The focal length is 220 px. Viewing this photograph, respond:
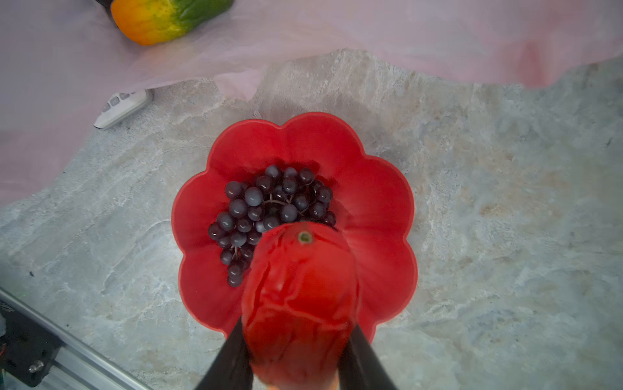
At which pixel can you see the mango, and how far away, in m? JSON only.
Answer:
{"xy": [296, 304], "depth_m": 0.067}

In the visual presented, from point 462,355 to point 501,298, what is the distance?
3.18 inches

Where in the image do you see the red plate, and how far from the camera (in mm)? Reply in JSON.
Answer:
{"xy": [380, 202], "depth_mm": 229}

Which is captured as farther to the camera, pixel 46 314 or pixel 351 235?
pixel 46 314

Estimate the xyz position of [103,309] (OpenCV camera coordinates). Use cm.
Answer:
(-25.8, 14.4, 29.6)

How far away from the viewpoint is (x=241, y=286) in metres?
0.262

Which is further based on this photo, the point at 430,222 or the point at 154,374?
the point at 154,374

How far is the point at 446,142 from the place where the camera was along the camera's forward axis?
25.5 centimetres

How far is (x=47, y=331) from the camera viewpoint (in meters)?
0.301

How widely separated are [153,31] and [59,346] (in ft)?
1.334

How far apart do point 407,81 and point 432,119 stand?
51mm

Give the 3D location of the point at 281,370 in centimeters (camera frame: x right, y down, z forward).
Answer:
(-0.4, 5.2, 6.9)

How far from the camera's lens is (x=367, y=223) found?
0.811 ft

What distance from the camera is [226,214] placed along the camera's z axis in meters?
0.229

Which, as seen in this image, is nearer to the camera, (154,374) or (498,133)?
(498,133)

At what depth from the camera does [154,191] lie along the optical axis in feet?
0.924

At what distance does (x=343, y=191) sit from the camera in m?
0.254

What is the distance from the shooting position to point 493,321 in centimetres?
26.5

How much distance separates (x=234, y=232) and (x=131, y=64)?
227 mm
